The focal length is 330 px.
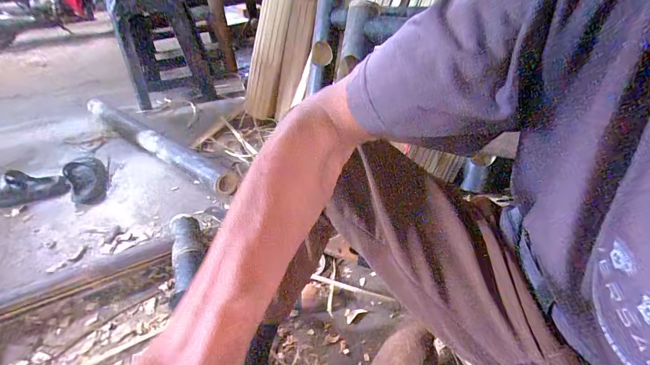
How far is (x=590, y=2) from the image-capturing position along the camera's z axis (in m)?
0.157

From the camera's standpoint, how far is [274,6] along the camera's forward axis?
2.846 feet

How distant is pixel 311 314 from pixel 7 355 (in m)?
0.602

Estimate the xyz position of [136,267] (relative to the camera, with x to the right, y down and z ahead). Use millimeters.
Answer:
(-440, 198, 757)

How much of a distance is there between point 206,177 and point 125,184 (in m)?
0.297

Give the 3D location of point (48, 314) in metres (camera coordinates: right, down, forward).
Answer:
(-0.601, 0.287, 0.706)

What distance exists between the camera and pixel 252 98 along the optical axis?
1.540 meters

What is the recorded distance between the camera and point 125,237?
0.890 metres

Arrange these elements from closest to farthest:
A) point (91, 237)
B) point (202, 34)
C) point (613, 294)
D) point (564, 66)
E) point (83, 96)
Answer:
point (564, 66) < point (613, 294) < point (91, 237) < point (83, 96) < point (202, 34)

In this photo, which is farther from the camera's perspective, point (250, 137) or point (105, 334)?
point (250, 137)

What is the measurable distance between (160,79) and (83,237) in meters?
0.959

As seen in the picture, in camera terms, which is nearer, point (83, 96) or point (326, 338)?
point (326, 338)

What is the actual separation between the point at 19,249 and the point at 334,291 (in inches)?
33.57

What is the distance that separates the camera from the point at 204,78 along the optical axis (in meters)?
1.730

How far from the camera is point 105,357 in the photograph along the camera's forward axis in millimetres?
588

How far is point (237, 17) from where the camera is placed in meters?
2.441

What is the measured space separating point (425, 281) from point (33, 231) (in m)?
1.061

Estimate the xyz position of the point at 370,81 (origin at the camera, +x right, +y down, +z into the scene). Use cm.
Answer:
(3.5, -7.9, 25.3)

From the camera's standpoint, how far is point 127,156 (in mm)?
1157

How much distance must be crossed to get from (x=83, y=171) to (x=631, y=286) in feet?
4.308

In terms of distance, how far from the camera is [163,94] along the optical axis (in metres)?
1.537

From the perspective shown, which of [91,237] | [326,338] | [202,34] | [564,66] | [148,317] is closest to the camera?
[564,66]

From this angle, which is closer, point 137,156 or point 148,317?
point 148,317
